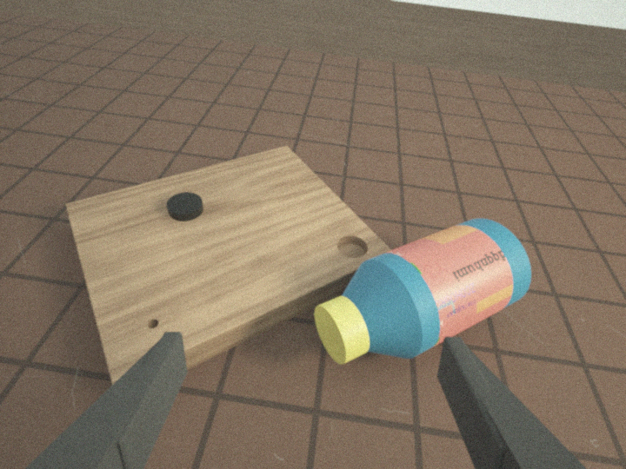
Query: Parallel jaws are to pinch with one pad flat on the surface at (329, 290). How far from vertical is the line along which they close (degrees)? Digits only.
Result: 90
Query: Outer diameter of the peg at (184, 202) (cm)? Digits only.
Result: 2
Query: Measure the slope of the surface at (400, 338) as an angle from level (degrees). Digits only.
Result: 72
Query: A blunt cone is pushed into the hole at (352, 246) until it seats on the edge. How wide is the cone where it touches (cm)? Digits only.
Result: 2
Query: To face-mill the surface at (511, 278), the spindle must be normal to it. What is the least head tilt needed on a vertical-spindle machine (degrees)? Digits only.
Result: 52
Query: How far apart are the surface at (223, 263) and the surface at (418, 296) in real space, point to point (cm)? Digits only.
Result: 11
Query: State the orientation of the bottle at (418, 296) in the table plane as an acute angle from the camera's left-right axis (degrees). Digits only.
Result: 29
